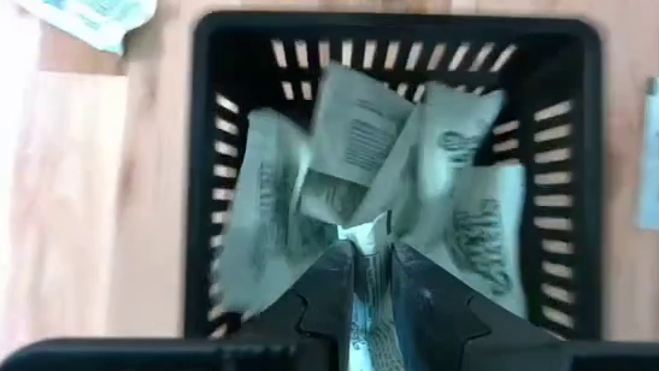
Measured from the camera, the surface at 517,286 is 12.7 cm away.
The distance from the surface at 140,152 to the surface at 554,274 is 15.9 cm.
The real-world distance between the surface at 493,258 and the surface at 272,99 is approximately 9.6 cm.
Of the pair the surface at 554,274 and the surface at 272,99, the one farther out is the surface at 272,99.
